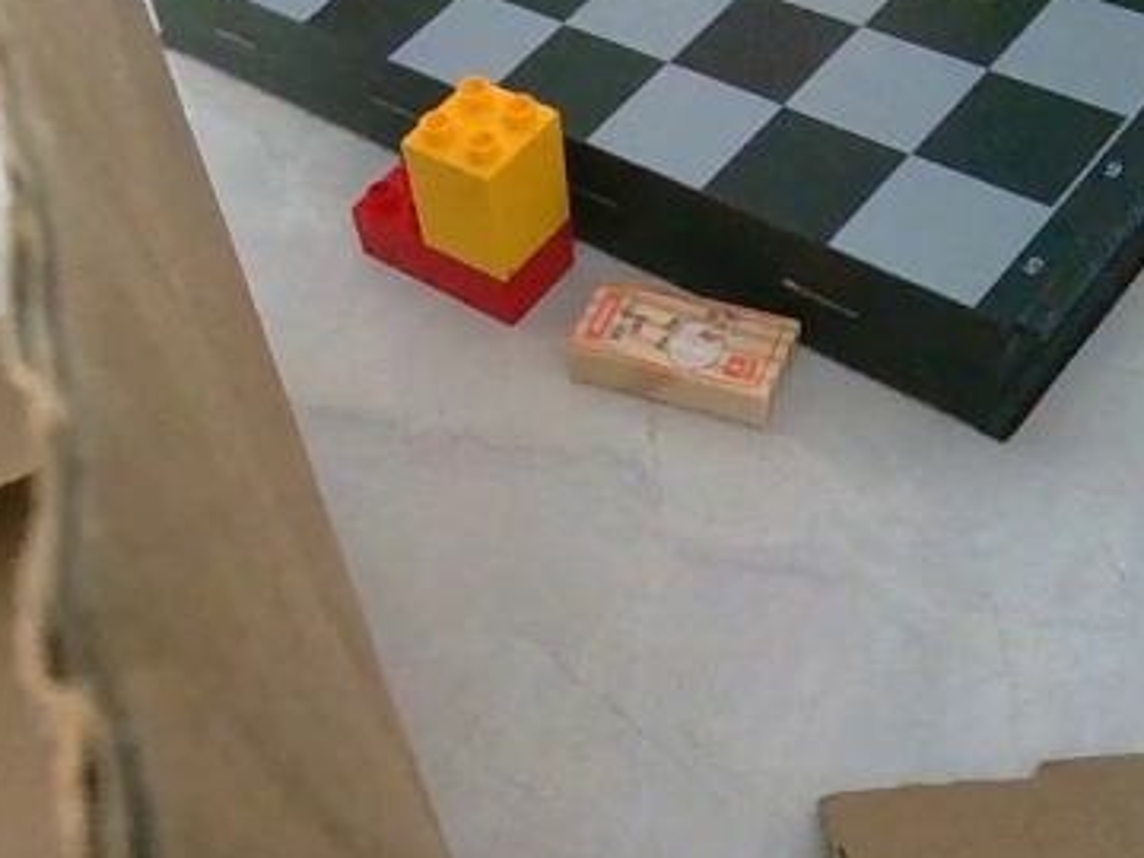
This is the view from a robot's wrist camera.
Query: Hey, how wide's the yellow brick at pixel (484, 157)? Answer in inches. Roughly is fine. Return JSON.
Result: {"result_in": 2}
Query: Does the small printed block at pixel (703, 357) surpass 0.7 inches in width? Return JSON.
Result: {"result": true}
Query: I'd like the distance from the camera to the yellow brick at pixel (484, 157). Answer in inches. Roughly is fine. Return JSON.
Result: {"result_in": 13}
Query: Find the distance between the small printed block at pixel (703, 357) and the camera. Answer in inches. Roughly is fine. Return JSON.
Result: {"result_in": 14}
Query: How long is the small printed block at pixel (703, 357), as best you can tell? Answer in inches. Roughly is fine. Return JSON.
Result: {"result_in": 2}
